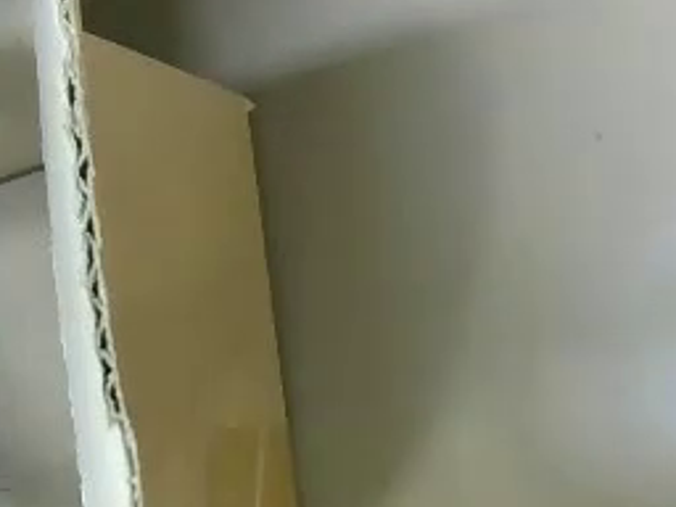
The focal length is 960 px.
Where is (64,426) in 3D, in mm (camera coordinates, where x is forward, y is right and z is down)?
(343, -103, 64)

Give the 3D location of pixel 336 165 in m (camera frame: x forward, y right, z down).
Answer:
(0.308, 0.000, -0.029)

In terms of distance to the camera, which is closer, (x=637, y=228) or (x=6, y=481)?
(x=637, y=228)

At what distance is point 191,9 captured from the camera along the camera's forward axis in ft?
1.103

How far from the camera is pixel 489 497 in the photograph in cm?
27.8

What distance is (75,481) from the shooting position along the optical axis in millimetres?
339

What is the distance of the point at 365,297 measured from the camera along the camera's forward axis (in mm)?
300

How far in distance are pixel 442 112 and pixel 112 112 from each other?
10.2 centimetres

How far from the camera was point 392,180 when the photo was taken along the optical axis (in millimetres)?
299

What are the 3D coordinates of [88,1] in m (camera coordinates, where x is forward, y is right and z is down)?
(0.358, -0.097, -0.101)

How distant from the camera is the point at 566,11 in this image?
0.915 feet

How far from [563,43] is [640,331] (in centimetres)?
8.9

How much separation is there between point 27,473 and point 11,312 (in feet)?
0.209

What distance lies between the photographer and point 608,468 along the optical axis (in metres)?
0.264

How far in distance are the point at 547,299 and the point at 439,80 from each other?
0.076m

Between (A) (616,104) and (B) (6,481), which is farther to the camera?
(B) (6,481)

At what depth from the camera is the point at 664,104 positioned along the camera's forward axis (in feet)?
0.869

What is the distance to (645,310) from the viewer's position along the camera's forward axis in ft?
0.862

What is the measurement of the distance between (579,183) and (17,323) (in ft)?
0.714

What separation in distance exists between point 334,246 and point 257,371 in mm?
47
